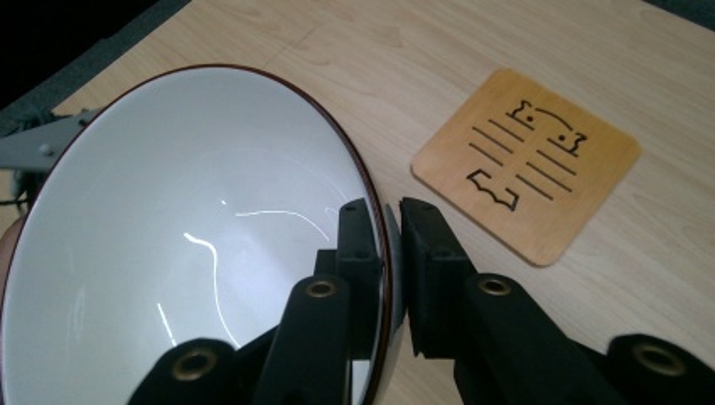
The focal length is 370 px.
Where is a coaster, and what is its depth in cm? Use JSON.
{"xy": [525, 161], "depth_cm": 31.0}
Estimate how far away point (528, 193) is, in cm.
29.9
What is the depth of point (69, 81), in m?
0.518
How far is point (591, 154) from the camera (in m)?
0.305
